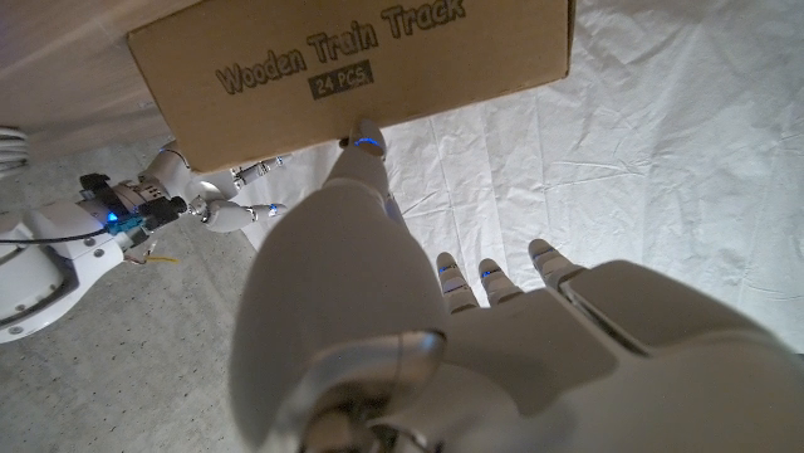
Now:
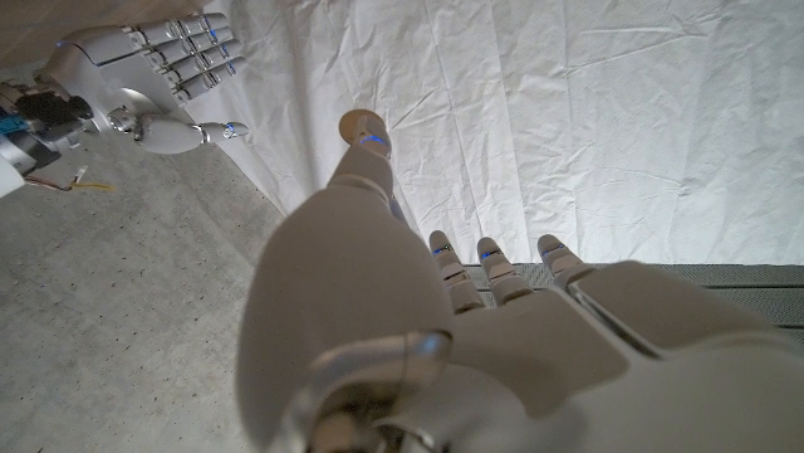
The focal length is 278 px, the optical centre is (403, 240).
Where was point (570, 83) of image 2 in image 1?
[547, 196]
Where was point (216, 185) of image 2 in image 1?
[224, 256]
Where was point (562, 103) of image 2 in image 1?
[541, 210]
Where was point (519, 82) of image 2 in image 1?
[507, 192]
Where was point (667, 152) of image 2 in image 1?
[627, 254]
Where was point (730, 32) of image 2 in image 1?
[659, 174]
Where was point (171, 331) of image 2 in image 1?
[159, 408]
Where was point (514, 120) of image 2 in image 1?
[503, 219]
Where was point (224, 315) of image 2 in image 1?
[213, 389]
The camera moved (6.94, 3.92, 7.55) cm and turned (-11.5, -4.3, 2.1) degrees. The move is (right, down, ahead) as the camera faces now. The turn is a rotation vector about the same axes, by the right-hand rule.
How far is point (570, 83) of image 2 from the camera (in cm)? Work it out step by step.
Same point in image 1: (547, 196)
Lens distortion: small, but non-square pixels can throw off triangulation
Depth: about 55.3 cm
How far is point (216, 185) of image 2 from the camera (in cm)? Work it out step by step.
Same point in image 1: (224, 256)
Lens distortion: small
Without the rotation = (224, 256) rotated by (11.5, 4.3, -2.1) degrees = (251, 206)
Parallax in x = 251 - 216 = 35 px
Pixels from centre = 251 - 403 = -152 px
Depth = (focal length * move right - pixels from centre * move ahead) / parallax = (278 * 6.94 - (-152) * 7.55) / 35 = (1929.32 - (-1147.6)) / 35 = 3076.92 / 35 = 87.9 cm
